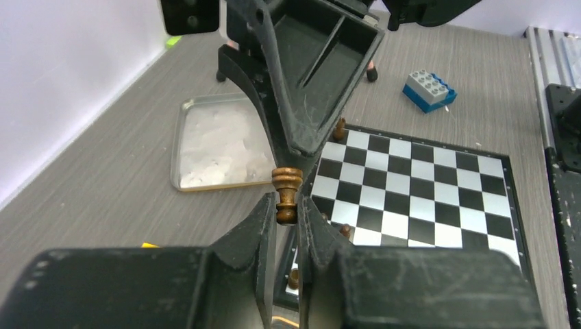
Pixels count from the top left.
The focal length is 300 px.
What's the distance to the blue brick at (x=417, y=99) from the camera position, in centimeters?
51.4
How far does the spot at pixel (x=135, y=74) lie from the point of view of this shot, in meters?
0.574
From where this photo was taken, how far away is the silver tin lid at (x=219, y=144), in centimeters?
46.5
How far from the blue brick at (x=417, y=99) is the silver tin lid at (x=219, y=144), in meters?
0.346
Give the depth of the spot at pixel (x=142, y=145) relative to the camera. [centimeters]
46.4
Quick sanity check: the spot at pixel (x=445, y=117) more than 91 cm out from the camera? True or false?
False.
